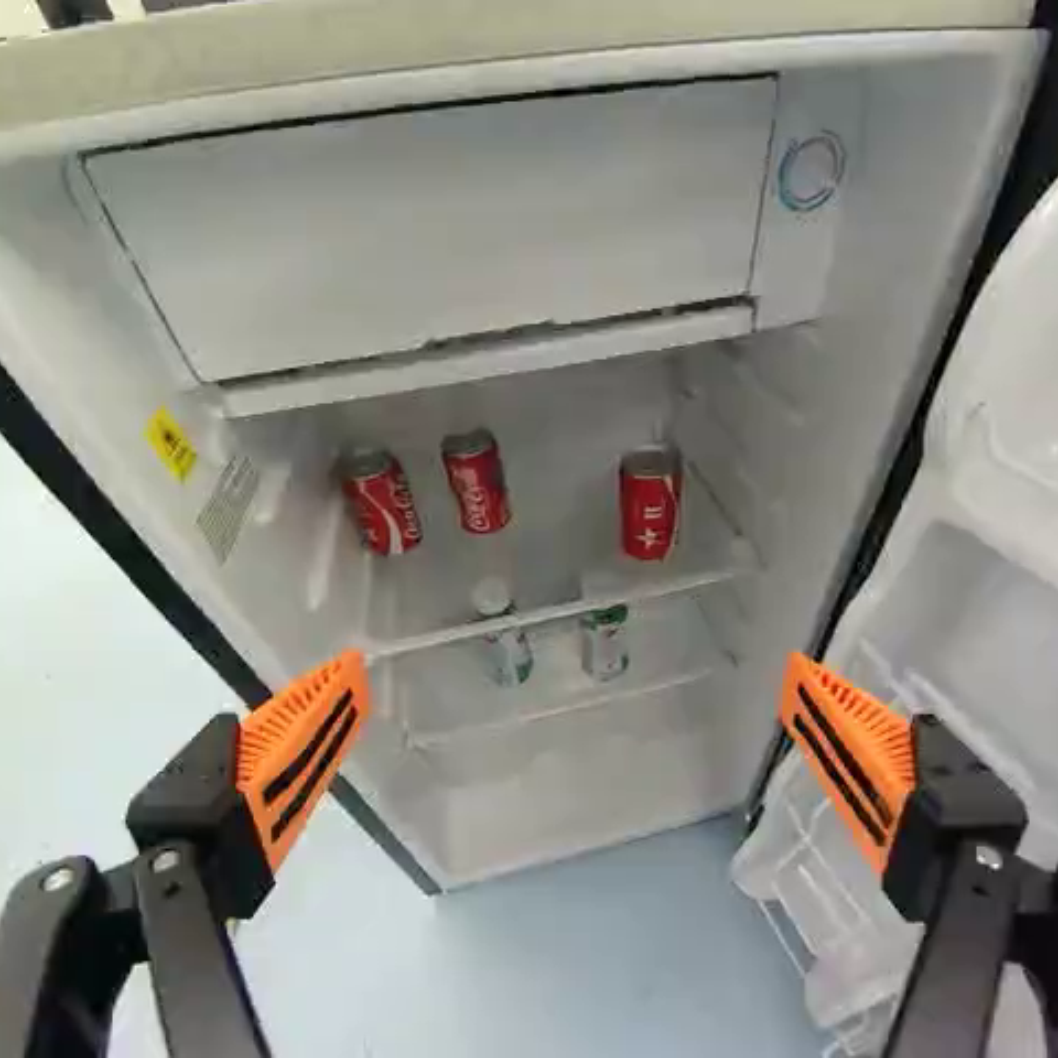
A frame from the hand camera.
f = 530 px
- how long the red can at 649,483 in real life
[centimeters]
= 10.6
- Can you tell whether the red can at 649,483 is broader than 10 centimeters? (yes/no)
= no
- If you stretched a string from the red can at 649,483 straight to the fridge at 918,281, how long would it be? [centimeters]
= 24.0
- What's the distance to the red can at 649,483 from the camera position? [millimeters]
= 467
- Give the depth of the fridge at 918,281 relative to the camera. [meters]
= 0.273
